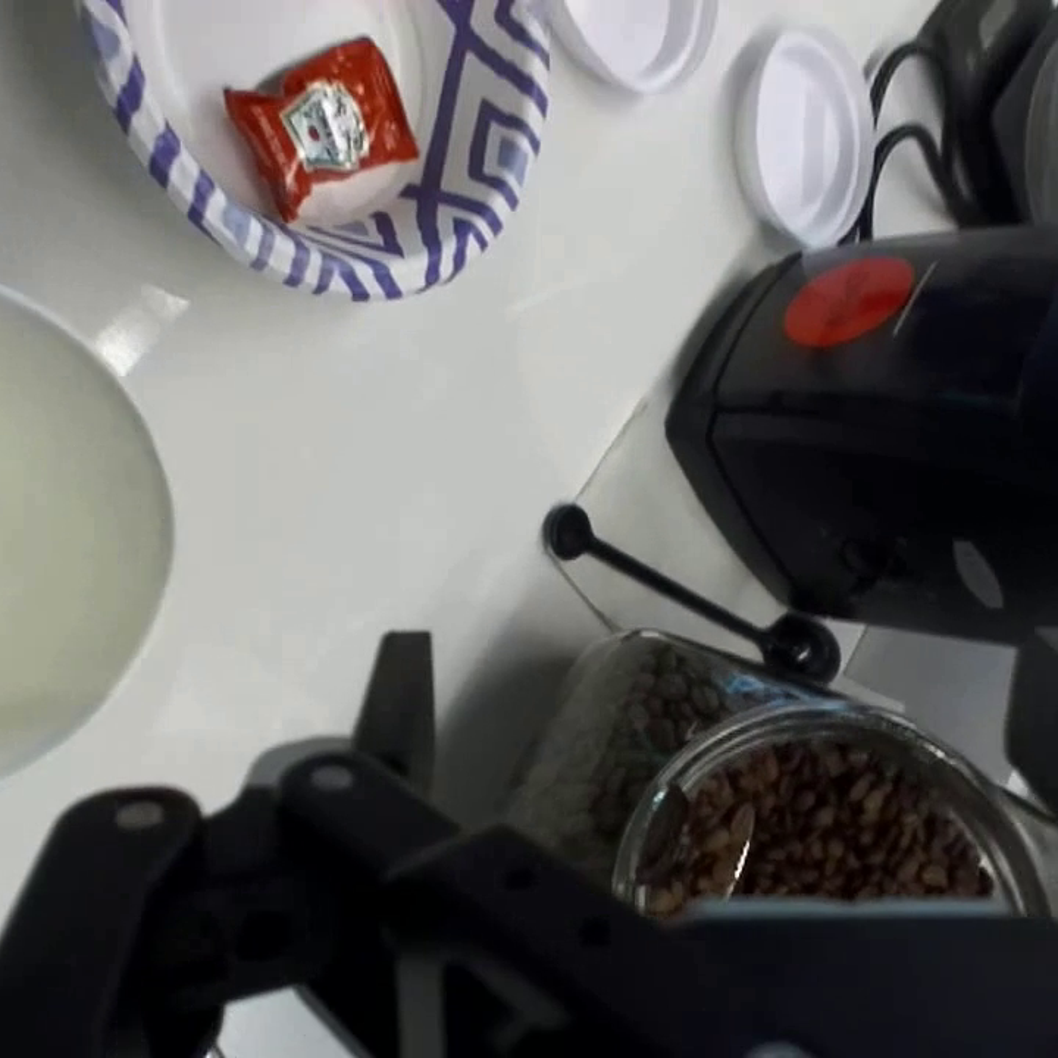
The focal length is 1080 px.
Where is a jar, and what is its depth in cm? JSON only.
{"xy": [814, 803], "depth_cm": 39.2}
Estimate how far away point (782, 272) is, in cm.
45.6
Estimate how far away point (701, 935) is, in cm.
9.2
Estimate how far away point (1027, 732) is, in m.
0.155
